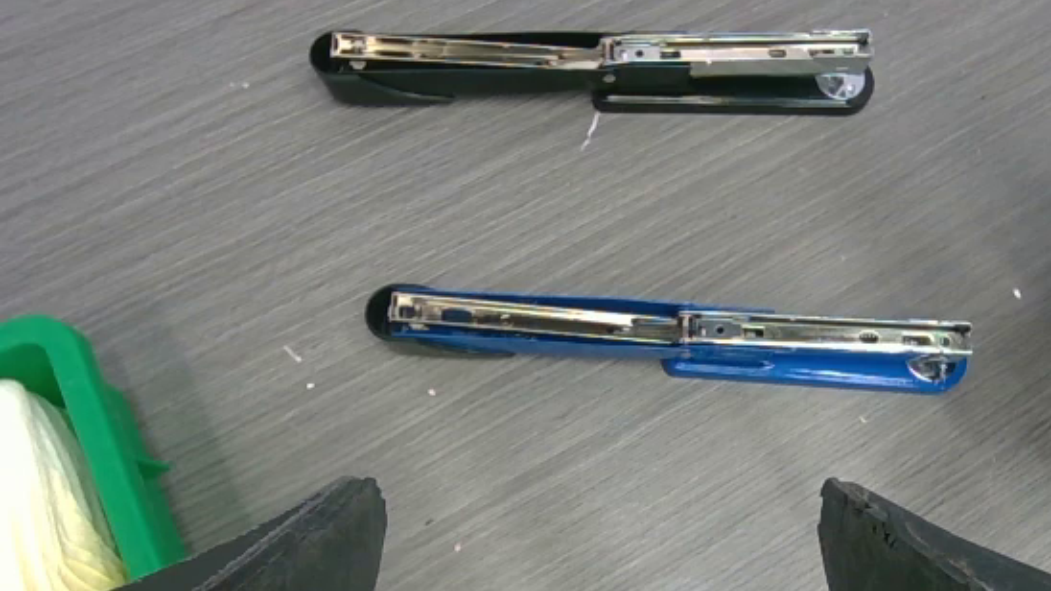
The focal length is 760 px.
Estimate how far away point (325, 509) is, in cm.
12.1
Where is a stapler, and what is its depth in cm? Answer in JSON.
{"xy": [808, 71], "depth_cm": 38.9}
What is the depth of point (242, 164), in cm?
36.7
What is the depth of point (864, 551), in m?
0.123
